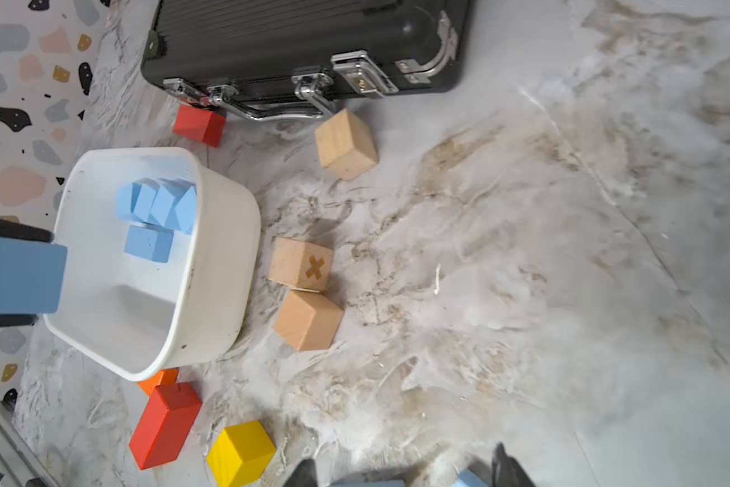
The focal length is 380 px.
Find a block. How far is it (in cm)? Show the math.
Location: (4, 274)
Opposite edges: (0, 312), (9, 238)
Size in the image = sqrt((9 - 0)**2 + (312 - 238)**2) = 75 px
Actual size ~ 3.0 cm
Depth = focal length * actual size / size in the image = 380 * 3.0 / 75 = 15.2 cm
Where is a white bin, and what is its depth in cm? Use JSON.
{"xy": [145, 316], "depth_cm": 38.3}
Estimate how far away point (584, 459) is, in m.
0.184
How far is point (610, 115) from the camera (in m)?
0.200
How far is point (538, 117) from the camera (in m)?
0.219
